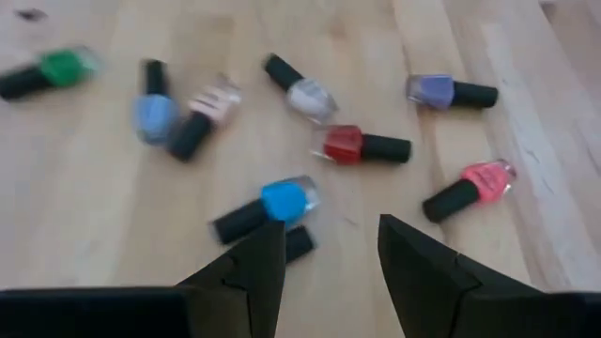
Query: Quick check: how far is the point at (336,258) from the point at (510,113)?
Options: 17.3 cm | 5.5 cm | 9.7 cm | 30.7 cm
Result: 17.3 cm
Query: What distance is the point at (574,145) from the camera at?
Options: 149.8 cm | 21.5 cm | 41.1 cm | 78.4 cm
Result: 21.5 cm
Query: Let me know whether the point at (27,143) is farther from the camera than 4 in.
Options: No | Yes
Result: Yes
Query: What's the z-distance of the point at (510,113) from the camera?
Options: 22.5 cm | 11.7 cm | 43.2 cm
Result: 22.5 cm
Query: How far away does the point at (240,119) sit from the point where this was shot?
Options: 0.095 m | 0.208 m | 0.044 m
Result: 0.208 m
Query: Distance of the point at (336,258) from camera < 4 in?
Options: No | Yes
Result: No
